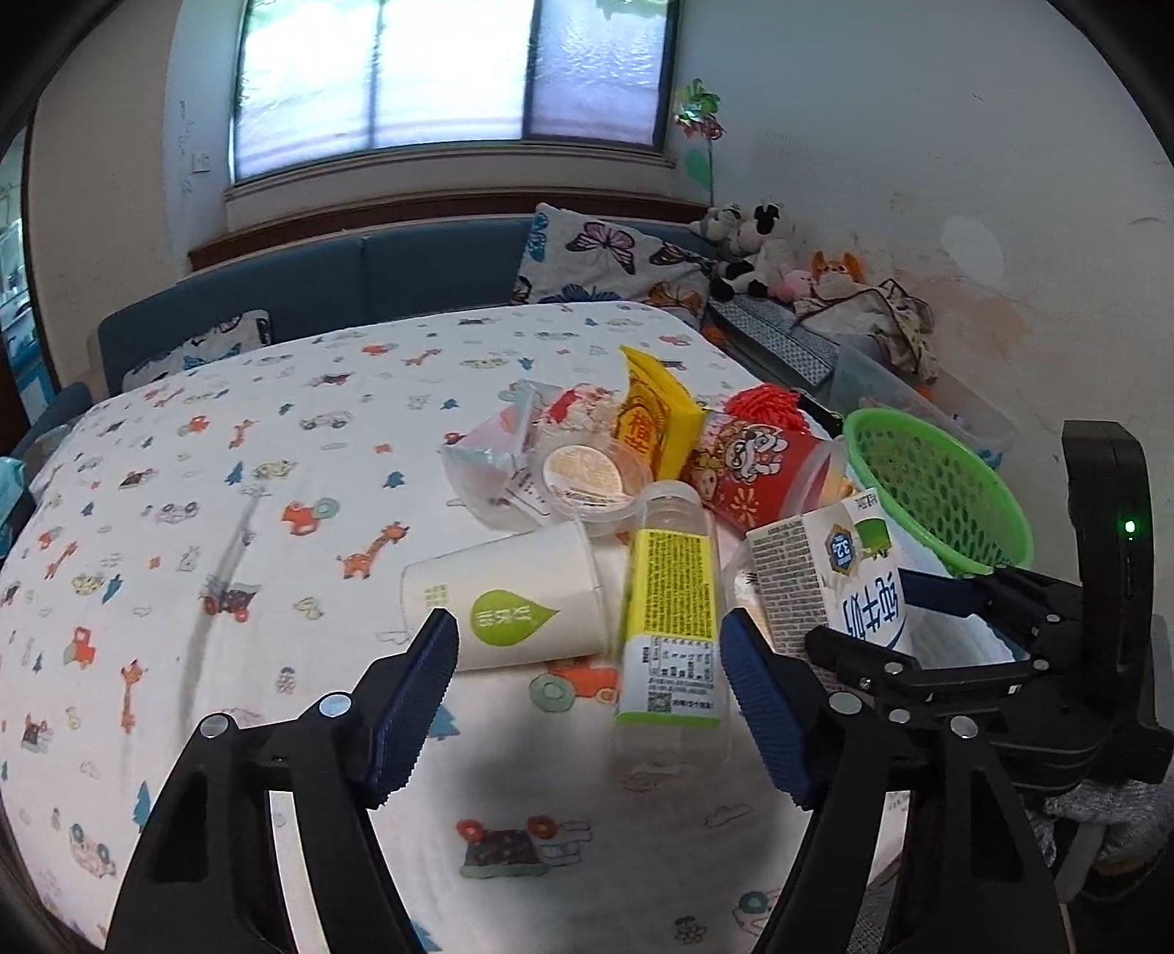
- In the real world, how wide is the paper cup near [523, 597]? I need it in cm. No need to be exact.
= 5
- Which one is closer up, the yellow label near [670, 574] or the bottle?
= bottle
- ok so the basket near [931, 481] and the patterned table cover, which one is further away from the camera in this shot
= basket
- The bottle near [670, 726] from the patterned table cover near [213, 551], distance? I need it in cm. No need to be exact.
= 31
